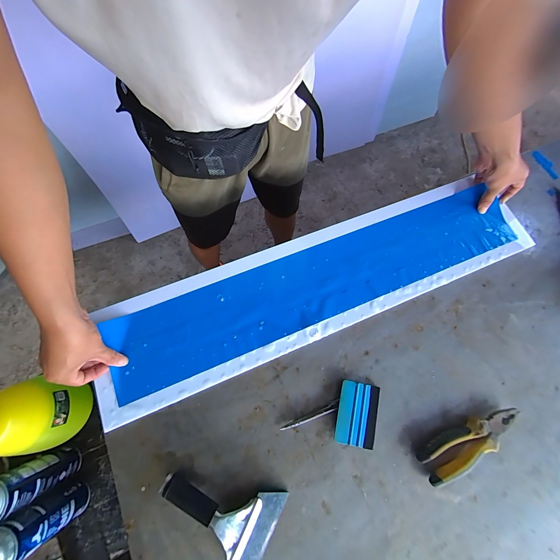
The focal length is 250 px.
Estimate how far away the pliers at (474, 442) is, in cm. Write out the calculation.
Opposite edges: (420, 463), (518, 412)
Physical span parallel to the image plane ≈ 18.5 cm
Span in the image = sqrt((518 - 420)^2 + (463 - 412)^2) = 110 px
Distance = focal length * physical span / span in the image = 250 * 18.5 / 110 = 42.0 cm
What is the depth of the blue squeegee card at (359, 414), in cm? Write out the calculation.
Opposite edges: (361, 382), (352, 446)
Physical span parallel to the image plane ≈ 11.0 cm
Span in the image = sqrt((361 - 352)^2 + (446 - 382)^2) = 65 px
Distance = focal length * physical span / span in the image = 250 * 11.0 / 65 = 42.3 cm
